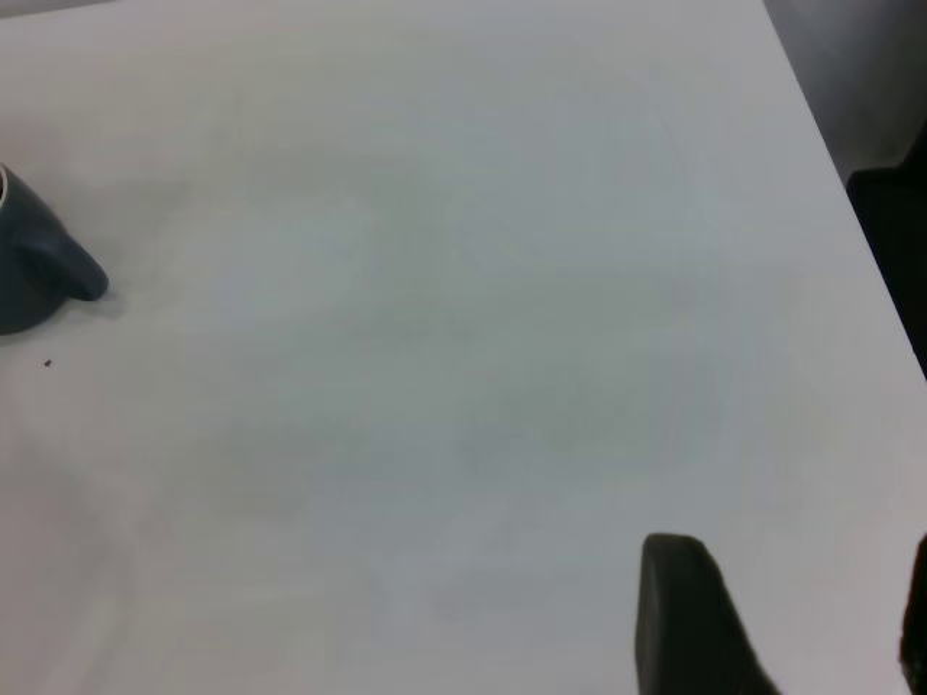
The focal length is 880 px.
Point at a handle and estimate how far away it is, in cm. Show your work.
Location: (52, 249)
Edges: (53, 271), (78, 245)
Size in the image = √((78 − 53)² + (271 − 245)²) = 36 px
Real size ≈ 2.2 cm
Distance = focal length × real size ÷ size in the image = 880 × 2.2 ÷ 36 = 53.8 cm
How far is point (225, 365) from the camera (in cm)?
54.4
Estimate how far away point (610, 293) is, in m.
0.556
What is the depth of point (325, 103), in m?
0.650
